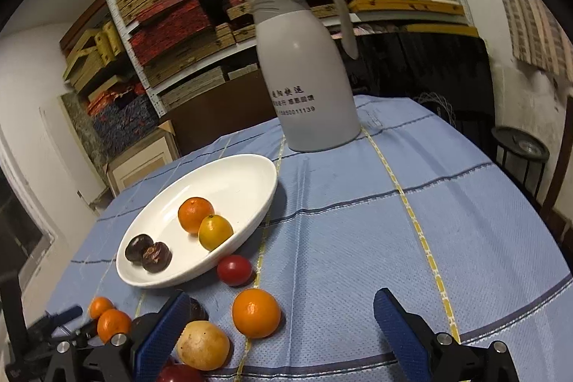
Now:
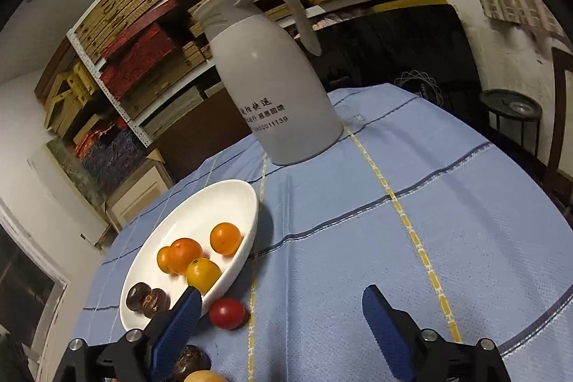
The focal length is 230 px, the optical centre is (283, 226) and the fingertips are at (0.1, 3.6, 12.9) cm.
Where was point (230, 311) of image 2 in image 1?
[238, 267]
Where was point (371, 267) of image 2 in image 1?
[376, 245]
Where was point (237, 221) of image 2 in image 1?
[254, 190]
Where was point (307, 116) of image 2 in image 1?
[332, 111]
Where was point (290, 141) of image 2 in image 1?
[311, 130]
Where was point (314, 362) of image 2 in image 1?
[317, 322]
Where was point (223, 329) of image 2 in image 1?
[227, 285]
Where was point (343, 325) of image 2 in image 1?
[347, 290]
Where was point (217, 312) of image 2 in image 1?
[225, 266]
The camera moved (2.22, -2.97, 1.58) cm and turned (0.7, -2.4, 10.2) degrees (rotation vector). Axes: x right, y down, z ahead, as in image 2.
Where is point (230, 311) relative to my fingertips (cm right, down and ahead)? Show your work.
In image 1: (238, 267)
Lens distortion: too large to triangulate
Depth by eye: about 18.4 cm
Right of the camera: about -4.5 cm
Down from the camera: about 7.2 cm
From the fingertips = (right, down, depth) - fingertips = (-4.5, 7.2, 18.4) - (0.1, 3.6, 12.9) = (-4.6, 3.6, 5.5) cm
Between the fingers? no
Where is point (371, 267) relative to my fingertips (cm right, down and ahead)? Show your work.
In image 1: (376, 245)
Lens distortion: too large to triangulate
Depth by eye: about 17.1 cm
Right of the camera: about 7.0 cm
Down from the camera: about 3.2 cm
From the fingertips = (right, down, depth) - fingertips = (7.0, 3.2, 17.1) - (0.1, 3.6, 12.9) = (6.9, -0.4, 4.2) cm
Between the fingers? no
